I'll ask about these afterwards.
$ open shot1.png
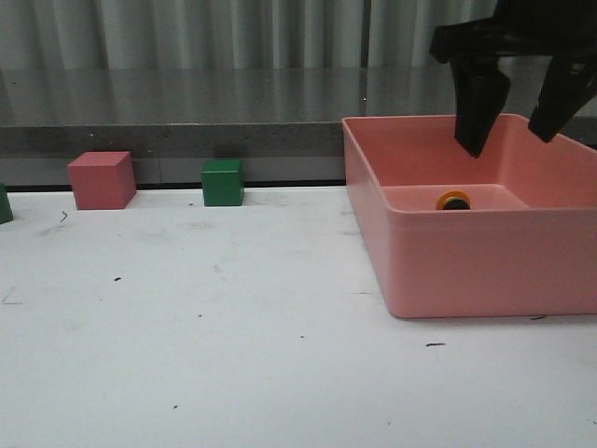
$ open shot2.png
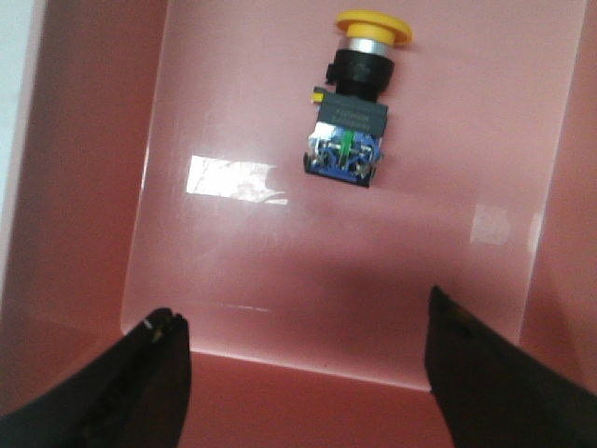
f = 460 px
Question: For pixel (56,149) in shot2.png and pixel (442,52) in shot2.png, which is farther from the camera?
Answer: Of pixel (56,149) in shot2.png and pixel (442,52) in shot2.png, the one farther from the camera is pixel (442,52) in shot2.png.

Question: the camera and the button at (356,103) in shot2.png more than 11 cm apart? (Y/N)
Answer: Y.

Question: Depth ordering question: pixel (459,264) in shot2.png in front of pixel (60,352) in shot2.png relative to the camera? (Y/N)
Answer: N.

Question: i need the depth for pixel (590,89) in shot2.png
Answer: The estimated depth of pixel (590,89) in shot2.png from the camera is 22.9 cm.

